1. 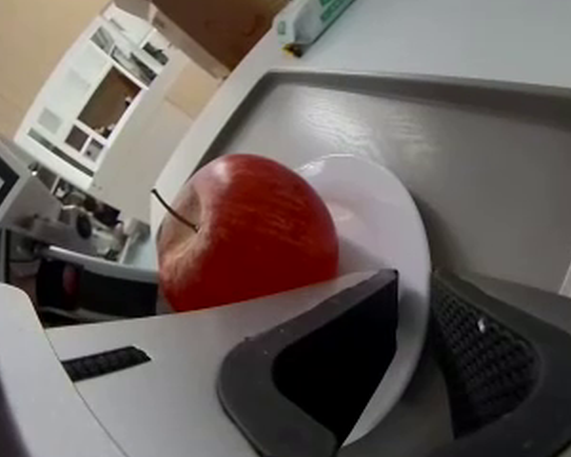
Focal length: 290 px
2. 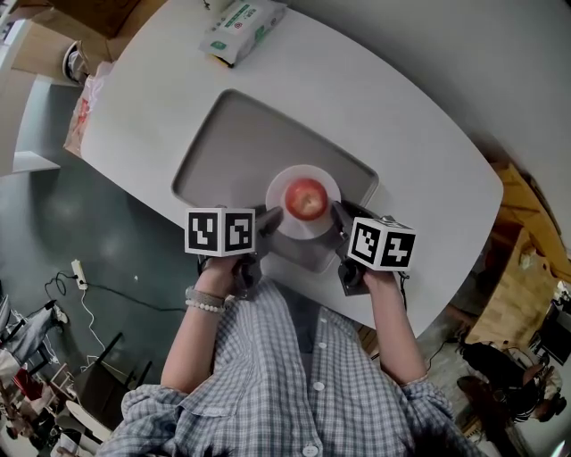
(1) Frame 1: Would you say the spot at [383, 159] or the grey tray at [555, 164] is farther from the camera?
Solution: the spot at [383, 159]
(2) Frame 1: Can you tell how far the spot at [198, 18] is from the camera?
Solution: 68.4 centimetres
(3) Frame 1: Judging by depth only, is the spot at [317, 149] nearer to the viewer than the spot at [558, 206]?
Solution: no
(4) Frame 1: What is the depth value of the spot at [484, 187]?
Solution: 11.5 centimetres
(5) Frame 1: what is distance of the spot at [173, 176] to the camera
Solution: 57.5 centimetres
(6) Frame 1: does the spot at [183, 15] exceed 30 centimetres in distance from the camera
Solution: yes
